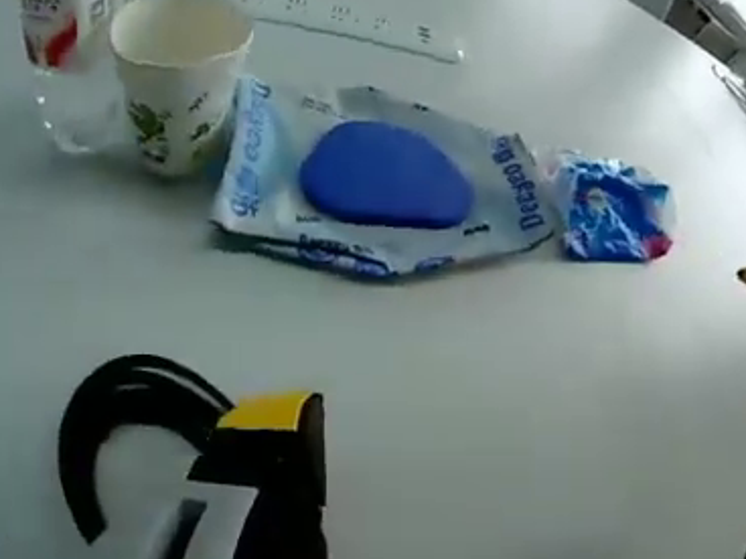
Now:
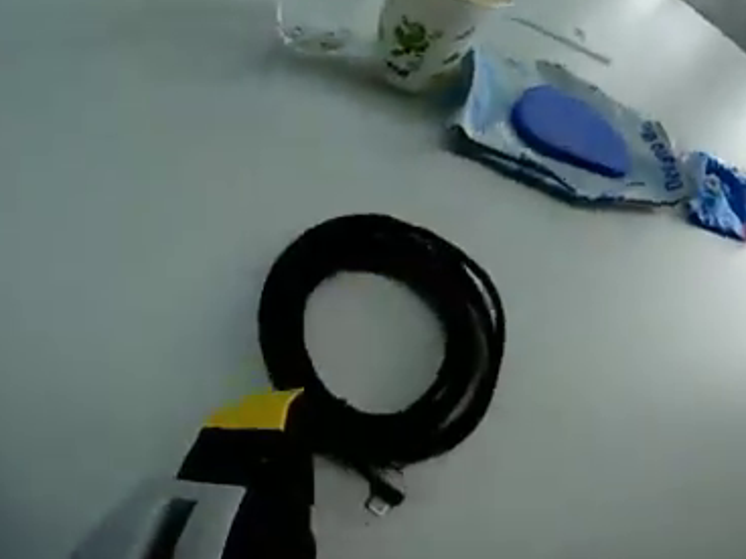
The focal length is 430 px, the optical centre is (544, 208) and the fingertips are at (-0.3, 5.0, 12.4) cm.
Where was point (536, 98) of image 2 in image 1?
[334, 144]
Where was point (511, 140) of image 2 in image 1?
[291, 217]
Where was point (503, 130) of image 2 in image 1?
[282, 205]
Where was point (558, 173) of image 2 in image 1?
[359, 246]
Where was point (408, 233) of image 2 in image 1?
[164, 372]
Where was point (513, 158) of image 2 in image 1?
[292, 243]
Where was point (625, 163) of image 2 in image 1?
[463, 204]
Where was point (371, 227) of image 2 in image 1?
[119, 380]
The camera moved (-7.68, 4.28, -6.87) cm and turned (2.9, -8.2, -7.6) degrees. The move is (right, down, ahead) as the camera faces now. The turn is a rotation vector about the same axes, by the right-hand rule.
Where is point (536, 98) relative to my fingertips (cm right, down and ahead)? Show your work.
Same point in image 1: (334, 144)
Lens distortion: too large to triangulate
Depth by eye ~ 31.0 cm
Right of the camera ~ -0.6 cm
Down from the camera ~ -8.2 cm
Offset = (right, down, depth) - fingertips = (-0.6, -8.2, 31.0) - (-0.3, 5.0, 12.4) = (-0.3, -13.2, 18.6) cm
Is that point where the fingertips would close? no
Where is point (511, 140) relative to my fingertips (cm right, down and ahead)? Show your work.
Same point in image 1: (291, 217)
Lens distortion: too large to triangulate
Depth by eye ~ 27.7 cm
Right of the camera = (x - centre x) * depth / focal length = (511 - 544) * 27.7 / 430 = -2.1 cm
Down from the camera = (y - centre y) * depth / focal length = (140 - 208) * 27.7 / 430 = -4.4 cm
Offset = (right, down, depth) - fingertips = (-2.1, -4.4, 27.7) - (-0.3, 5.0, 12.4) = (-1.8, -9.4, 15.3) cm
Is that point where the fingertips would close? no
